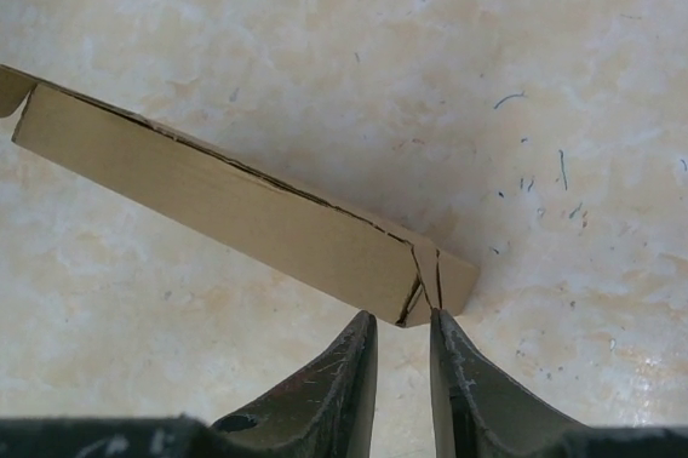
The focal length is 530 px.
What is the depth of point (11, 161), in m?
0.398
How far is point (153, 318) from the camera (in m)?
0.357
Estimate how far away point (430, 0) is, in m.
0.337
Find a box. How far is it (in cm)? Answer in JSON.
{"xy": [336, 247], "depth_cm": 19.0}
